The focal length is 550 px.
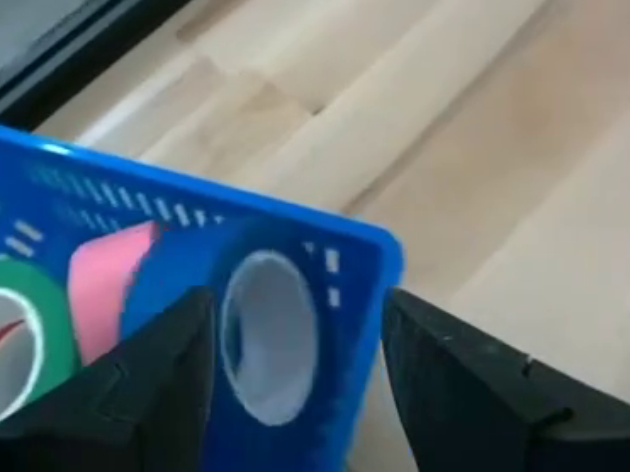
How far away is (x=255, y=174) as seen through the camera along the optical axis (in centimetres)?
23.2

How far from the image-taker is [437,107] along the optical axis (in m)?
0.235

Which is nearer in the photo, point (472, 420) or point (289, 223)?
point (472, 420)

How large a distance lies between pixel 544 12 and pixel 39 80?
230 millimetres

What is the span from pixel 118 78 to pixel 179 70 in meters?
0.032

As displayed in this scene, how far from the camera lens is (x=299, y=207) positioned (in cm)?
16.1

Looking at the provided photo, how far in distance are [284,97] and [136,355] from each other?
19.0 centimetres

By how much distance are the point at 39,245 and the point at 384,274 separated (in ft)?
0.467

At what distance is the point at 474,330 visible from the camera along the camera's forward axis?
0.296 ft

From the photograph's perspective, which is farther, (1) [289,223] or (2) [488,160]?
(2) [488,160]

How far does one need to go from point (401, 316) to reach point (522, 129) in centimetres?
15.5

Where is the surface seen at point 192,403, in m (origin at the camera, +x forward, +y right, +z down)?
(0.085, -0.019, 0.026)

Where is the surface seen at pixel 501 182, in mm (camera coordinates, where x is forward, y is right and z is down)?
(218, 70, -21)

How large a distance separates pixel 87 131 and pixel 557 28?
0.215m

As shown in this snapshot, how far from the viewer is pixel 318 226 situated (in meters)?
0.157

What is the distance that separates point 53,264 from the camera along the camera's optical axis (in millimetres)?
211

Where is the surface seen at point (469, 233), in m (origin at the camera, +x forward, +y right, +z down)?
(0.212, 0.056, -0.001)

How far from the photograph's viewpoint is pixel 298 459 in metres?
0.166

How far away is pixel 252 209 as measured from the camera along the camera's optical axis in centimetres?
16.2

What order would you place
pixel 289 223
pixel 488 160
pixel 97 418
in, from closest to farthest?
pixel 97 418
pixel 289 223
pixel 488 160

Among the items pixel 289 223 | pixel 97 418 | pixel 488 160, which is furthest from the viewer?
pixel 488 160

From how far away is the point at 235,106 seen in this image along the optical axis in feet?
0.813

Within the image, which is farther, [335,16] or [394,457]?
[335,16]
